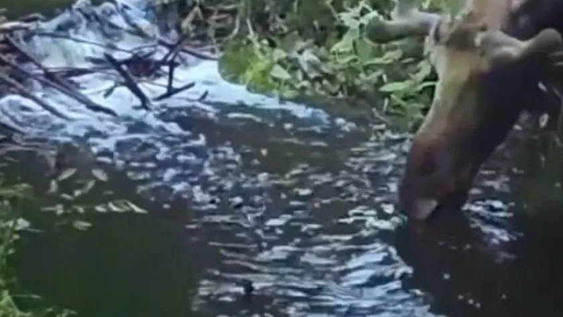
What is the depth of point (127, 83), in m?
6.414
